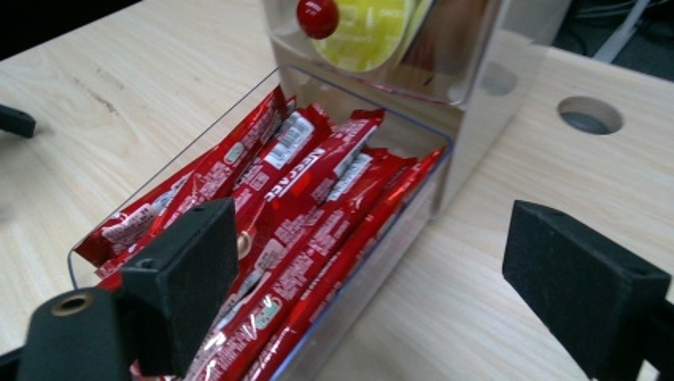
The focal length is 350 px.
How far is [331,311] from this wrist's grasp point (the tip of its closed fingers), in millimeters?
54

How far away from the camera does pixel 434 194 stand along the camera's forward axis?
19.3 centimetres

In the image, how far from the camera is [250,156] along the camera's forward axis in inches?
7.52

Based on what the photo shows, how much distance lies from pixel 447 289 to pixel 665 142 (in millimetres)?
215

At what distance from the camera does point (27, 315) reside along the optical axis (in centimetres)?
21.4

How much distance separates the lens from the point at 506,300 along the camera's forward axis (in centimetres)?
19.9

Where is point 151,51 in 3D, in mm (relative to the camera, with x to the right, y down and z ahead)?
(-211, -159, 392)

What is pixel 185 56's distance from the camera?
381 mm

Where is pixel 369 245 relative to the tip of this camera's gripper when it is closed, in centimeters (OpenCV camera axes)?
(0.6, 1.7, 3.7)

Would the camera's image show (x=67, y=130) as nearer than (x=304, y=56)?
No

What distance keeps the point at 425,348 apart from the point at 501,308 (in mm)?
51

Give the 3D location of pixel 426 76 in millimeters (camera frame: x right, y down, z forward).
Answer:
(39, -49, 150)

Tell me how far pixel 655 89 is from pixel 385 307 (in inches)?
12.05

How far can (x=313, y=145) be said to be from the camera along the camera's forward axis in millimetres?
198

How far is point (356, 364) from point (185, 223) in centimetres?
14.4

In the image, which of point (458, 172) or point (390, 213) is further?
point (458, 172)

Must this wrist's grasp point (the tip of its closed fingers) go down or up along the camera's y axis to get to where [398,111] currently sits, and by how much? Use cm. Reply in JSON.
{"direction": "up", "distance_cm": 4.6}

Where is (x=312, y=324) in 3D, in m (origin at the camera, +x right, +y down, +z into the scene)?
(-0.009, 0.053, 0.135)

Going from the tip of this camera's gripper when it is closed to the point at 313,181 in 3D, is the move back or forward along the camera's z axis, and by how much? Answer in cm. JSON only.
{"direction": "forward", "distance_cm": 5.4}

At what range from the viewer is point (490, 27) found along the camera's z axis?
120 millimetres

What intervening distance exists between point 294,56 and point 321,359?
0.548 ft

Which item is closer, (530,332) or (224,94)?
(530,332)

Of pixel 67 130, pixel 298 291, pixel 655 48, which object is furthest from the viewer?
pixel 655 48

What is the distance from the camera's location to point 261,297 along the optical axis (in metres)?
0.141

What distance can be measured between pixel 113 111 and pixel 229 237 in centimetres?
31.6

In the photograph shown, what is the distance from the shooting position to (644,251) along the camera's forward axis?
21.1 cm

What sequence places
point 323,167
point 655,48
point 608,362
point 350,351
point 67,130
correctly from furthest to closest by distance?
1. point 655,48
2. point 67,130
3. point 350,351
4. point 323,167
5. point 608,362
